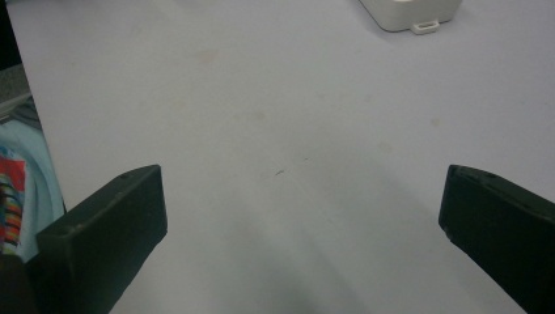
Looking at this photo, is the point at (287, 87) farther from the camera than the point at (322, 173)?
Yes
Checking: how far is the point at (322, 173) from the point at (177, 224), in millimetres? No need to be exact.
About 92 mm
Which has more distance from the camera: the point at (512, 128) or the point at (46, 185)?
The point at (46, 185)
